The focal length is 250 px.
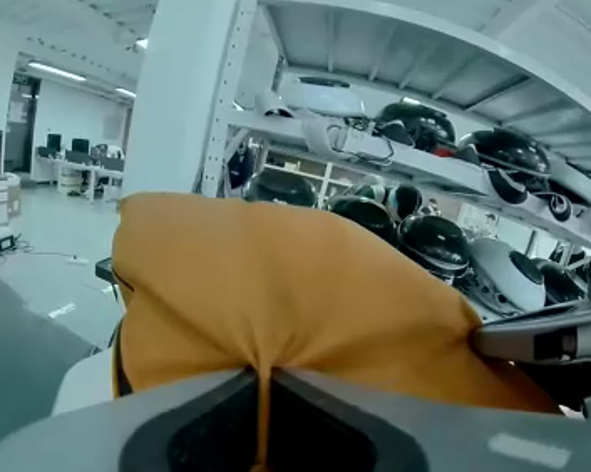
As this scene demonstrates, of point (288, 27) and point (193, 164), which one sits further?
point (288, 27)

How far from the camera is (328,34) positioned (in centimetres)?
81.6

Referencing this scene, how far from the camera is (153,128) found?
0.634m

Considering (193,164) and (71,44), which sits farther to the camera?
(71,44)

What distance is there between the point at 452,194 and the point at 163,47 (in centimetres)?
132.4

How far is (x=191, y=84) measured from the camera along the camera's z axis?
0.603m

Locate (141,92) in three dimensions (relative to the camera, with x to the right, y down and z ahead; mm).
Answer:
(-442, -435, 611)

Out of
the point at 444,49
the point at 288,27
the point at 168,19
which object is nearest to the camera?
the point at 168,19

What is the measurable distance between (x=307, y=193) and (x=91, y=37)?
4.119 m

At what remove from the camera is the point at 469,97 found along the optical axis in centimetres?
100.6

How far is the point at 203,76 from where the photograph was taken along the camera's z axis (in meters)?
0.622

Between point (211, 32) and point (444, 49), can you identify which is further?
point (444, 49)

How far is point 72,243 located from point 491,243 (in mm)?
3710

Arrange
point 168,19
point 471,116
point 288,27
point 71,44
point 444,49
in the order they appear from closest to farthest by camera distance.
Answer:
1. point 168,19
2. point 444,49
3. point 288,27
4. point 471,116
5. point 71,44

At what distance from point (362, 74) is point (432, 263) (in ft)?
3.099

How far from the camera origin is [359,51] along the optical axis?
90.5 centimetres

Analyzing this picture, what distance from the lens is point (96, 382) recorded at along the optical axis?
0.488 m

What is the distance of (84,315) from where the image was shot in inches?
57.36

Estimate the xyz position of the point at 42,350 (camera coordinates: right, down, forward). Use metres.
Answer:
(-1.225, 0.565, 0.806)

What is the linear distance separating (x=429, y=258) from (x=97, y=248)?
10.563 ft

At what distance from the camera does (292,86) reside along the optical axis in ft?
2.481

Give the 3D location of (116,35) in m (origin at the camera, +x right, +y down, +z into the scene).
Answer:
(-2.308, -2.787, 2.403)

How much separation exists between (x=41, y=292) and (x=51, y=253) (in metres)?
0.806
